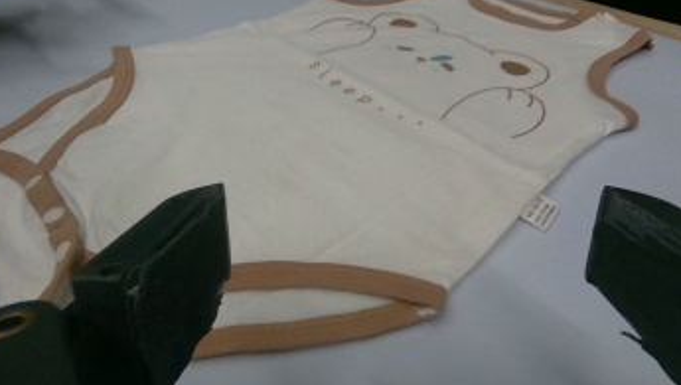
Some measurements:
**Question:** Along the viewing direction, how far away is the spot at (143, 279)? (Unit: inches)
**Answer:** 2.5 in.

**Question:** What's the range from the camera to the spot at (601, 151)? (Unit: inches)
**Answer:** 9.0 in.

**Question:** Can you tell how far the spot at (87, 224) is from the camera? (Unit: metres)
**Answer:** 0.200 m.

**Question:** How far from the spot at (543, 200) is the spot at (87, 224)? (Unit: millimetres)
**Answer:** 212 mm.

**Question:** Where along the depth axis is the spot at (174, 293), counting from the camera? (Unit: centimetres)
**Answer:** 7.1 cm.

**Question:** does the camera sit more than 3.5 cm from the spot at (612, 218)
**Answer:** Yes.

